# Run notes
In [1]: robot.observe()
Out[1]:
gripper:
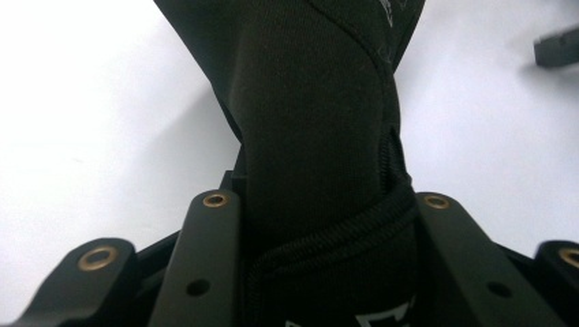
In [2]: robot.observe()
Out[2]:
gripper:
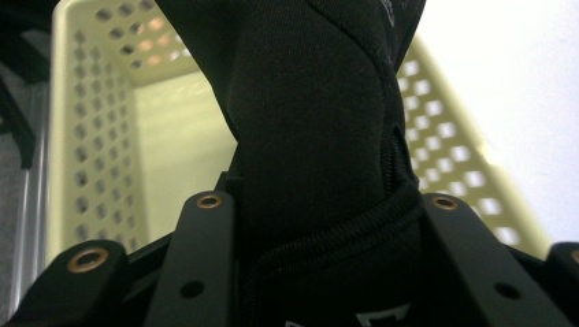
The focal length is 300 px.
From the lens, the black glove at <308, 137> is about 2.8 in away.
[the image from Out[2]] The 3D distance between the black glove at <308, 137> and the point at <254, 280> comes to 1.4 in.
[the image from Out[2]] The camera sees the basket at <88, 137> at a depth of 7.0 in.
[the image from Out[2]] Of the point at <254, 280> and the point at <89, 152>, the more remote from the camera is the point at <89, 152>.
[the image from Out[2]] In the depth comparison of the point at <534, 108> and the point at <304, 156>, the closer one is the point at <304, 156>.
